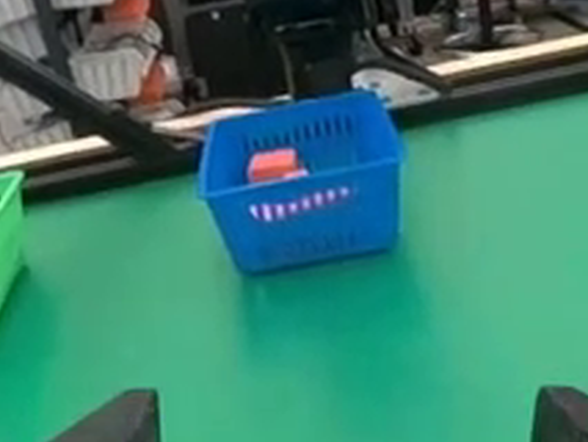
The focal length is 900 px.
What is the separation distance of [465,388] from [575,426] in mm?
287

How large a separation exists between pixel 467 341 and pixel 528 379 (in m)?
0.042

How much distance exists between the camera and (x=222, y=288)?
1.649 feet

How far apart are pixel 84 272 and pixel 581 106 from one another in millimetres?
382

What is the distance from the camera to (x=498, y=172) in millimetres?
587

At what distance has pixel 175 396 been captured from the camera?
0.410 metres

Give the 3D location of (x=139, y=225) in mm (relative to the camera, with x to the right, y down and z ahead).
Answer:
(-108, 4, 619)

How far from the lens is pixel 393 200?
1.572 ft

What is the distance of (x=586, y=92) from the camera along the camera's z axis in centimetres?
69.7

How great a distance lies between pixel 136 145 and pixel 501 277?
0.329 meters

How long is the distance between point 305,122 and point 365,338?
0.207 metres

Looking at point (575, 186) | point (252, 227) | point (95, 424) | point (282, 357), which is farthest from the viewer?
point (575, 186)

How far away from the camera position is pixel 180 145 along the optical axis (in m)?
0.688

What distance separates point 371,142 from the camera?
1.896 ft

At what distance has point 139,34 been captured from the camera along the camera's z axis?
276.8 cm

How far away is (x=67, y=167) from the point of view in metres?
0.736

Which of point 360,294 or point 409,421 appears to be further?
point 360,294

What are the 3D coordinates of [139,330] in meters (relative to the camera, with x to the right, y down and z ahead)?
(-0.083, 0.059, 0.473)

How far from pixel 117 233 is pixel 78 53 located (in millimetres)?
2131

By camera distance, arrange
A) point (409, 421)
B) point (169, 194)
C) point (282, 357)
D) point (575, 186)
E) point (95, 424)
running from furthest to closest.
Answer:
point (169, 194), point (575, 186), point (282, 357), point (409, 421), point (95, 424)

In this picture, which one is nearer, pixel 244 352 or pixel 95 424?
pixel 95 424

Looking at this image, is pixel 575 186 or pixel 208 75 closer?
pixel 575 186

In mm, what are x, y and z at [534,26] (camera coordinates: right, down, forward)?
(907, -735, 3482)
